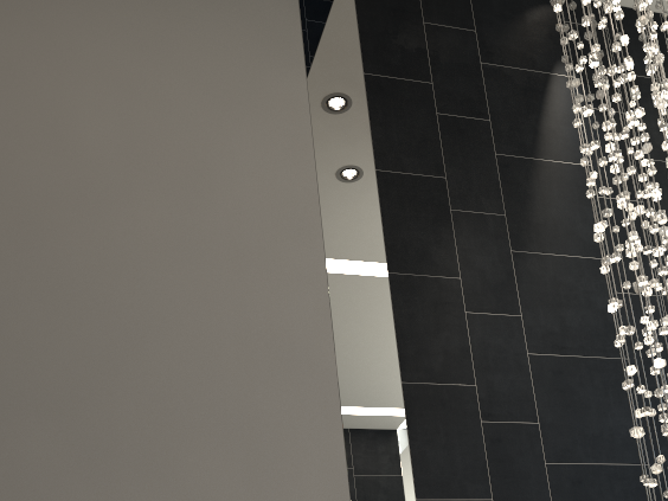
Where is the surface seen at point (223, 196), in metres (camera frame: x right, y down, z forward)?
(-0.49, -0.23, 4.87)

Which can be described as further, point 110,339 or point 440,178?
point 440,178

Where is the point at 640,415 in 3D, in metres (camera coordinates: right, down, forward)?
(1.25, 0.65, 4.11)

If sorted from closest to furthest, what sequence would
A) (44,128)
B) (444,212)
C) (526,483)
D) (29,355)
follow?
1. (29,355)
2. (526,483)
3. (44,128)
4. (444,212)

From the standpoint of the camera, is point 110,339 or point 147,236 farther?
point 147,236

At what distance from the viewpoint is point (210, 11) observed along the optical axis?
5.41 m

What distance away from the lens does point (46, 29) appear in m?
5.08

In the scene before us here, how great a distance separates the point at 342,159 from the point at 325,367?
43.9 inches

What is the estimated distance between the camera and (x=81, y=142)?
4807 mm

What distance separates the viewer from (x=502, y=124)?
5.58 m

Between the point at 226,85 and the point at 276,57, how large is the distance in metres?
0.33

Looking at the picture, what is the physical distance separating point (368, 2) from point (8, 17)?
177 cm

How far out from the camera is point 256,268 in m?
4.71

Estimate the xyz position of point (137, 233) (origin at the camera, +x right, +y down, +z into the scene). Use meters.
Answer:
(-0.84, -0.06, 4.64)

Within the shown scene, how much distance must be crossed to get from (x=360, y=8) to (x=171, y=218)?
65.7 inches

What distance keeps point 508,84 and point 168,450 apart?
278cm

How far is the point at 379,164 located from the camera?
5.21m

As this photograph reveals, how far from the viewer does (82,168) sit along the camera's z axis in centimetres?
474

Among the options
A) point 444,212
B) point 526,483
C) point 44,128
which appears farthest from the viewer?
point 444,212

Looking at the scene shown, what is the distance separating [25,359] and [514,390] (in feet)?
7.06

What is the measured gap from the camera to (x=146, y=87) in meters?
5.07

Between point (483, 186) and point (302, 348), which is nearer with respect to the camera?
point (302, 348)

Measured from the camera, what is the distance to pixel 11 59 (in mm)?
4937
